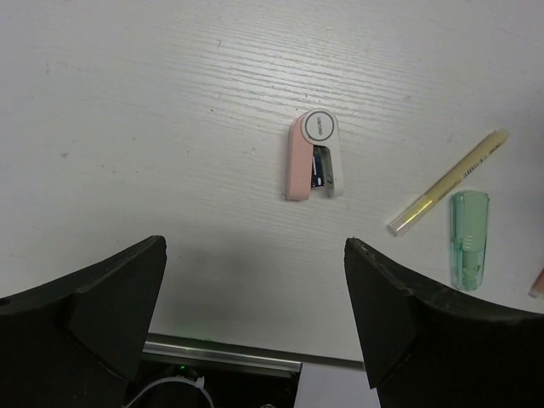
Question: Looking at the image, is the small pink-and-white stapler situated on the gripper's left or right?
Answer: right

Question: Which way should I jog the tool to line it up with the yellow pen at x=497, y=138, left or right?
Answer: right

Question: Lateral offset, tool tip to the green cap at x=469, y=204?
Answer: right: 6.7 inches

Question: Along the gripper's pointing direction, would the small pink-and-white stapler lie beyond a 7.7 inches advance? True or false?
Answer: false

Question: Along the gripper's axis, how far is the yellow pen ahead of the jaws?
Answer: 5.1 inches

